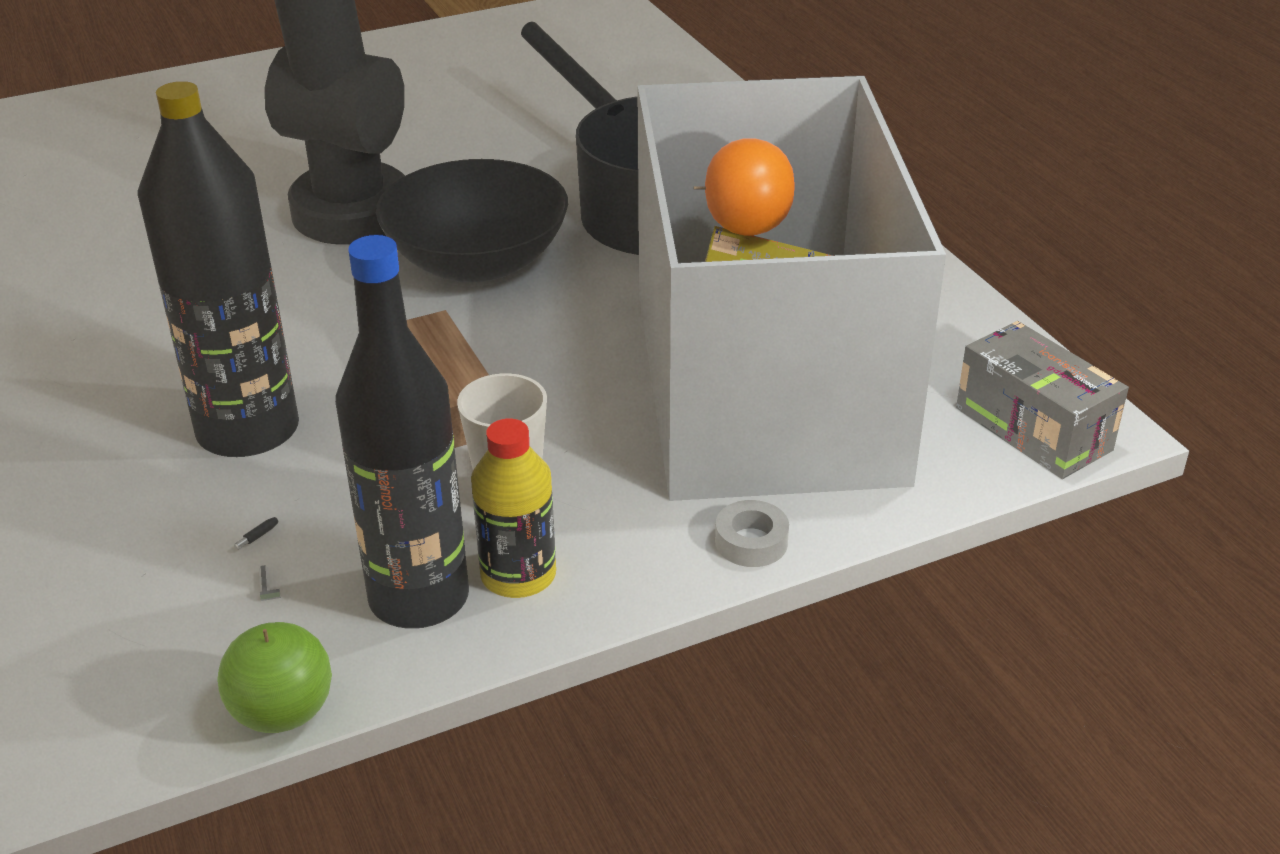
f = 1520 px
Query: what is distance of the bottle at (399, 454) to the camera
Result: The range from the camera to the bottle at (399, 454) is 1.01 metres.
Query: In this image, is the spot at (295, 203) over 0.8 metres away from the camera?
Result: yes
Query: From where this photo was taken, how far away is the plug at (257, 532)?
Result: The estimated depth of the plug at (257, 532) from the camera is 1.18 metres.
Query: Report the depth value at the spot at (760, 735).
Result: The camera sees the spot at (760, 735) at a depth of 1.95 metres.
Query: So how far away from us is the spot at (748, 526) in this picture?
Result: Along the camera's viewing axis, the spot at (748, 526) is 1.19 metres out.
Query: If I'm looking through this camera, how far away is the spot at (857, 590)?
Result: The camera sees the spot at (857, 590) at a depth of 2.16 metres.
